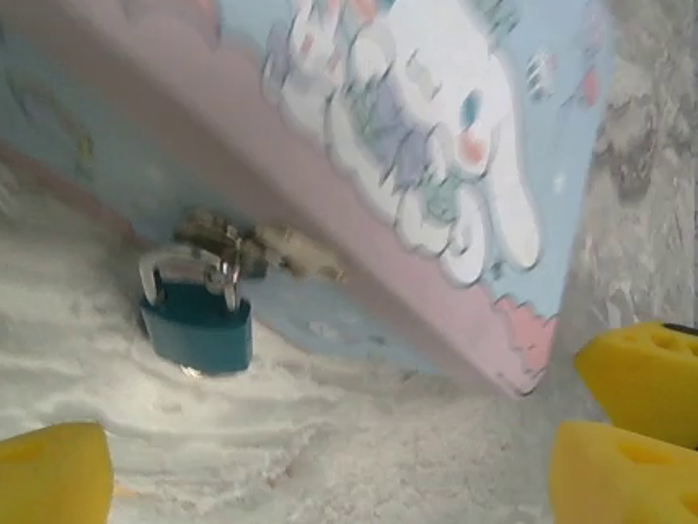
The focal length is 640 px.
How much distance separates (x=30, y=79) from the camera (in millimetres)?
92

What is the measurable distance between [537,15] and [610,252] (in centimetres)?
30.7

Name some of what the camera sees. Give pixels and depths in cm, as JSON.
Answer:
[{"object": "padlock", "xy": [198, 315], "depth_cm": 14.5}]

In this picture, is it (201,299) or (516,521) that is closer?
(201,299)

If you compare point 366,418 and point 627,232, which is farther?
point 627,232

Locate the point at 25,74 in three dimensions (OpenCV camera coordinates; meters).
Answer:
(-0.048, -0.028, 0.091)

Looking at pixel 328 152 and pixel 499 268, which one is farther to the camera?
pixel 499 268

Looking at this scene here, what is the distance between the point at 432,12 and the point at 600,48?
0.10 meters

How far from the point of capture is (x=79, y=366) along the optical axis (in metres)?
0.15

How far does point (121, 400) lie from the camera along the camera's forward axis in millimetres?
159

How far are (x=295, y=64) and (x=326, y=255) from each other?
1.37 inches

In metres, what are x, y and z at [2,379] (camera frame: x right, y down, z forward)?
(-0.075, 0.025, 0.136)

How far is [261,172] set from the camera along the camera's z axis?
0.10 meters

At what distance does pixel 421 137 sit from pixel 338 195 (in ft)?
0.09

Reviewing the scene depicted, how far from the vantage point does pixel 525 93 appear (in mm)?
159

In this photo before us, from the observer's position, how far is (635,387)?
0.23 metres

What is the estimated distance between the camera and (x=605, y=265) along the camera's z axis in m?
0.43

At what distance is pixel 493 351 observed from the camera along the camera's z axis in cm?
14.9
